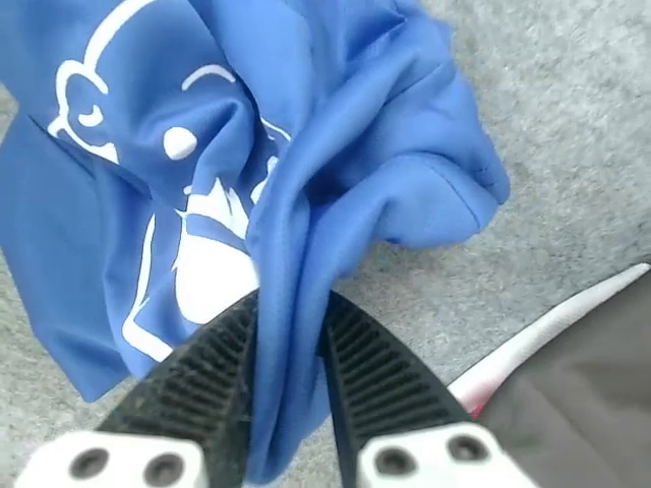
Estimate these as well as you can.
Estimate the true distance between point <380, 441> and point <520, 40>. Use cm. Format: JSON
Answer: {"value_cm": 14.8}
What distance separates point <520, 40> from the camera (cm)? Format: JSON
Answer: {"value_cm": 16.3}
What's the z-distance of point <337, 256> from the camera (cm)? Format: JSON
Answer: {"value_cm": 11.9}
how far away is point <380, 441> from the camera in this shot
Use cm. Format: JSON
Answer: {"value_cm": 7.7}
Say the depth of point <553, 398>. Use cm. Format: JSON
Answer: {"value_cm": 16.5}
